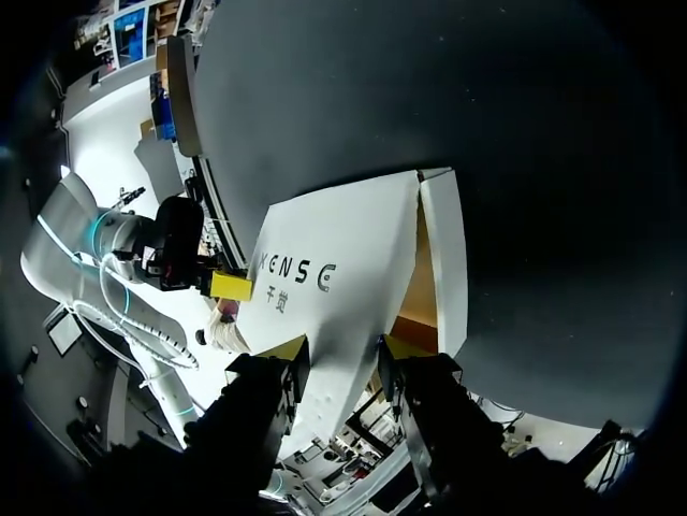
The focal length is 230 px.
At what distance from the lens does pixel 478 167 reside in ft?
0.344

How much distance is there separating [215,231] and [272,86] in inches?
49.23

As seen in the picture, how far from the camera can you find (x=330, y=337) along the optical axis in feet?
0.394

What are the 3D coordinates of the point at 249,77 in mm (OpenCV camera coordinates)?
(-137, -255, 222)

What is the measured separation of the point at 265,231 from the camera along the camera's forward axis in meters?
0.235

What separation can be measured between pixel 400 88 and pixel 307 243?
0.126 m

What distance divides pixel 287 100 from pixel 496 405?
1230 millimetres

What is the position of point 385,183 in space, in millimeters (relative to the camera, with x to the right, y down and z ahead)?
(22, -41, 118)

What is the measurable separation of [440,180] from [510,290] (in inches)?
3.41

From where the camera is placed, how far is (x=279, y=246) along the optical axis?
0.641 feet

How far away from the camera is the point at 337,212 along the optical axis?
143mm

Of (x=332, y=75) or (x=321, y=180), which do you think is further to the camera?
(x=321, y=180)

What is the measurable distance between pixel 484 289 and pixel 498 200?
64 mm

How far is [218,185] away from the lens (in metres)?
0.587

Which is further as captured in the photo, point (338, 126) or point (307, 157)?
point (307, 157)

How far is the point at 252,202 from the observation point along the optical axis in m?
0.403

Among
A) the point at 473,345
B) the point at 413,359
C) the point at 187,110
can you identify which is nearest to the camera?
the point at 413,359

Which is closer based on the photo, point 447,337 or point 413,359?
point 413,359

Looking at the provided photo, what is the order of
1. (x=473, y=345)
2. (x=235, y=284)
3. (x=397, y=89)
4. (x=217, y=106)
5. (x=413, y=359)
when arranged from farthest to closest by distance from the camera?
(x=217, y=106), (x=235, y=284), (x=473, y=345), (x=397, y=89), (x=413, y=359)

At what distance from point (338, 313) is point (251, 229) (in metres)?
0.427

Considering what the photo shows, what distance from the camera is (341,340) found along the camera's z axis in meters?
0.114

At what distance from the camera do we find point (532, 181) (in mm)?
83

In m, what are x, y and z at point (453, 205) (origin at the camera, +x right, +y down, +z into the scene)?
(0.061, -0.030, 0.115)
